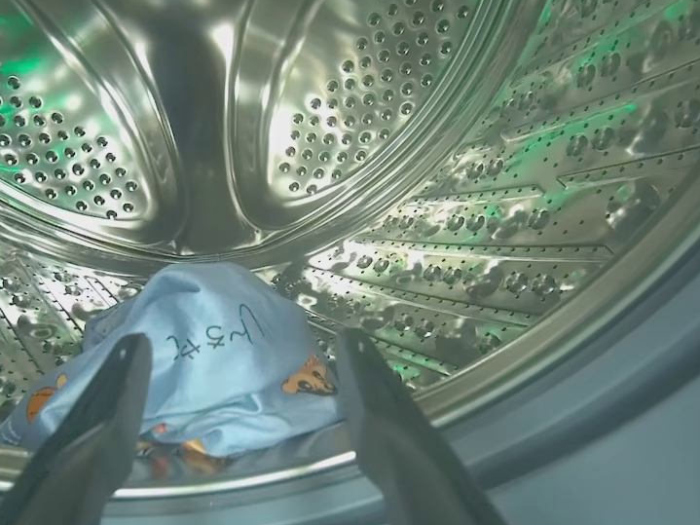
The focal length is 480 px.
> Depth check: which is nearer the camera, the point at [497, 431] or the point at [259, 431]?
the point at [497, 431]
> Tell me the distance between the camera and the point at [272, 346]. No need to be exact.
8 inches
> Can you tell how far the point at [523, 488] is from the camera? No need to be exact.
6 inches
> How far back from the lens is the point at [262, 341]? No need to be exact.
8 inches
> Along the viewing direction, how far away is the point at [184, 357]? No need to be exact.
7 inches
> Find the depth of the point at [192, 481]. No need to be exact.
7 inches
